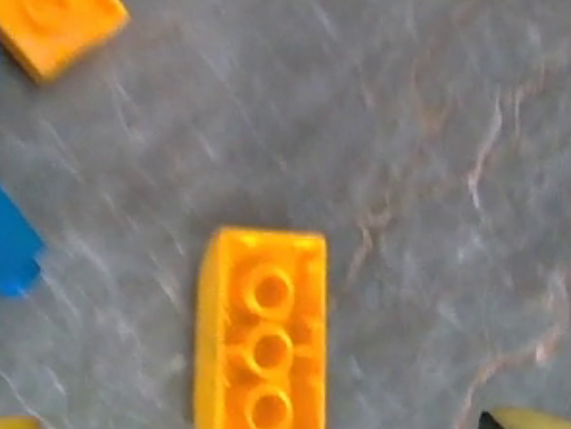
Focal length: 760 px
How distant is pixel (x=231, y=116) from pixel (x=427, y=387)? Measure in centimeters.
The distance is about 11 centimeters.
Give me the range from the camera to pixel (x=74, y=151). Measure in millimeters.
Around 213 millimeters.
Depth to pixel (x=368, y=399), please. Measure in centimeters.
About 24 centimeters from the camera.
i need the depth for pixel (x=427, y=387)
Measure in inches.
About 10 inches.
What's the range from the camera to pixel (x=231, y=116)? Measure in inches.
Around 9 inches.
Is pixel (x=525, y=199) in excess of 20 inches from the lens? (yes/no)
no
